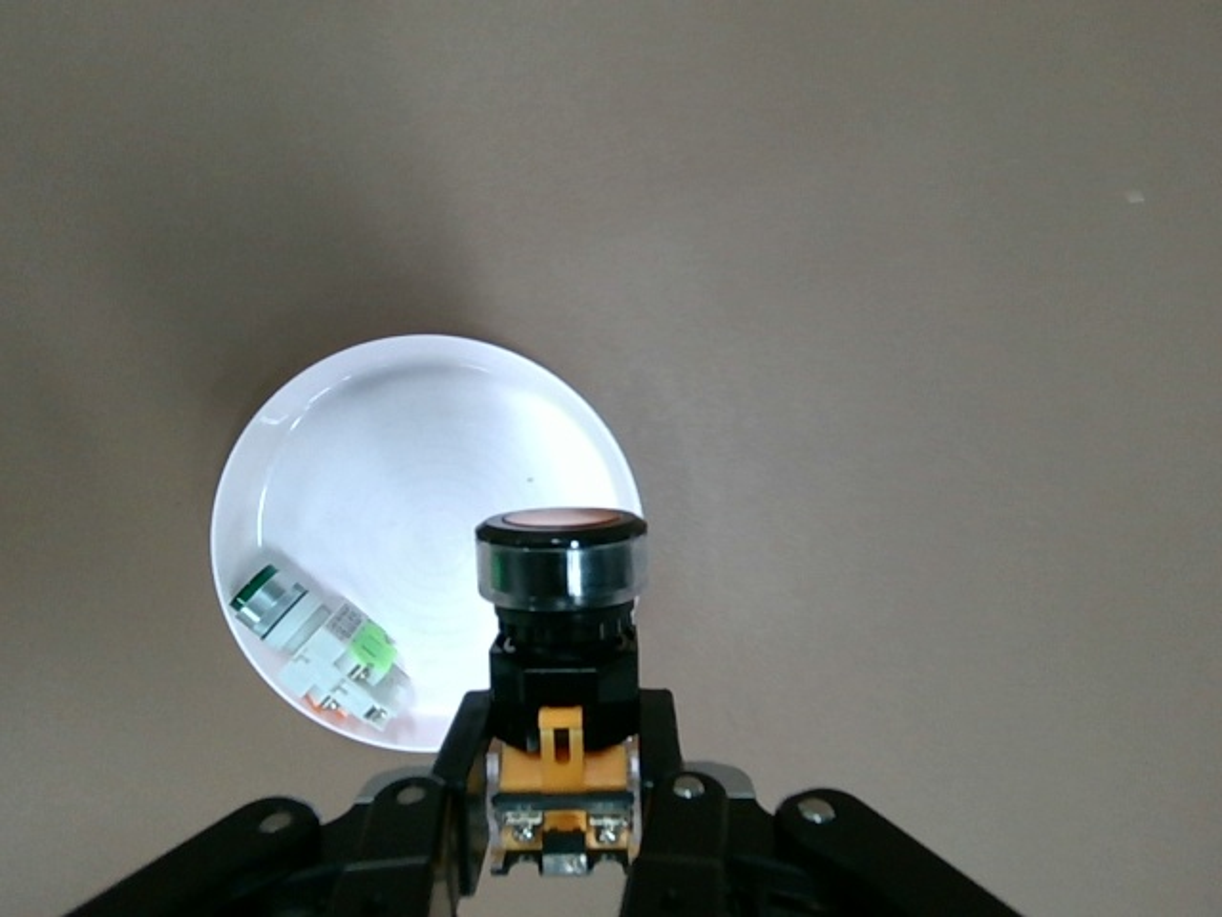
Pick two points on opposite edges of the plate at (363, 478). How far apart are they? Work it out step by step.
Real size ≈ 17.6 cm
Opposite edges: (264, 677), (531, 363)
Size in the image = sqrt((531 - 264)^2 + (677 - 363)^2) = 412 px
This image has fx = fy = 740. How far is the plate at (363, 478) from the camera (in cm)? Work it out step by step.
Distance from the camera = focal length * real size / size in the image = 740 * 17.6 / 412 = 31.6 cm
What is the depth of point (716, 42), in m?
0.322
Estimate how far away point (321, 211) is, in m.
0.315
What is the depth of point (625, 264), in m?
0.331
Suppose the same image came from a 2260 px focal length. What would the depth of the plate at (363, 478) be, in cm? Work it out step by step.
Distance from the camera = focal length * real size / size in the image = 2260 * 17.6 / 412 = 96.5 cm
